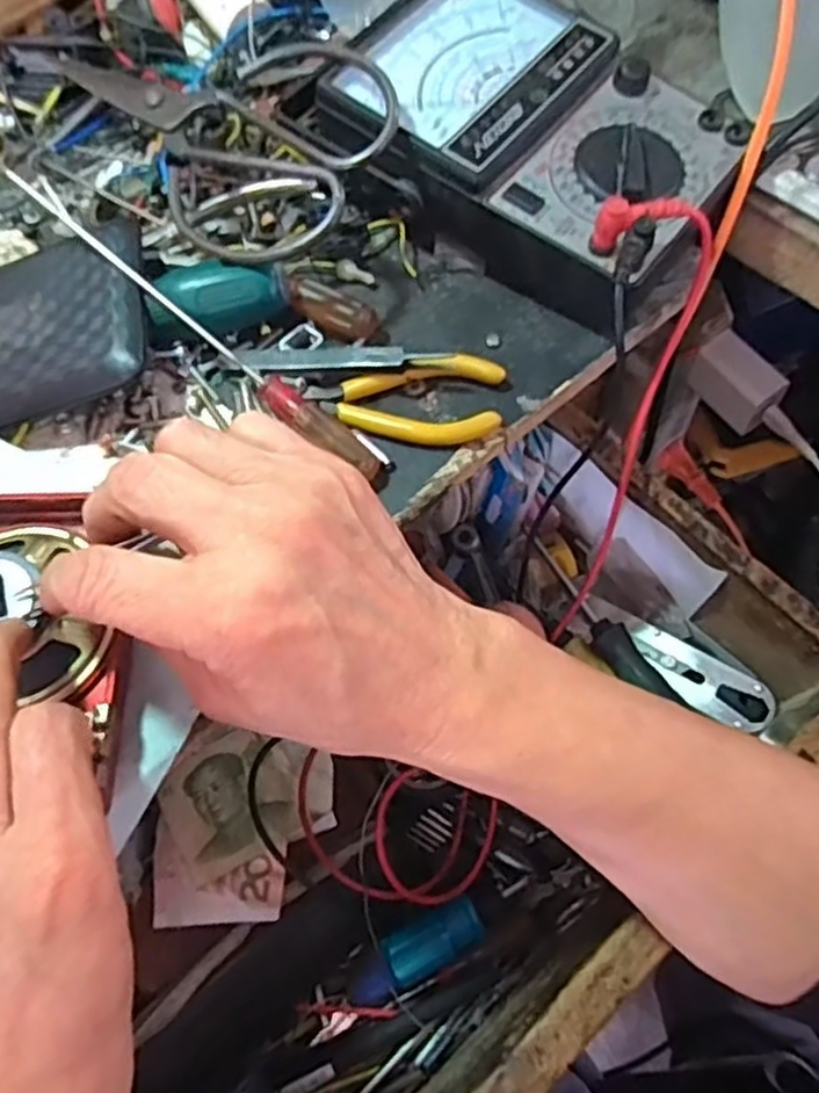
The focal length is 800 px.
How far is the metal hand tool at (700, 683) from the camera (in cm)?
45.1
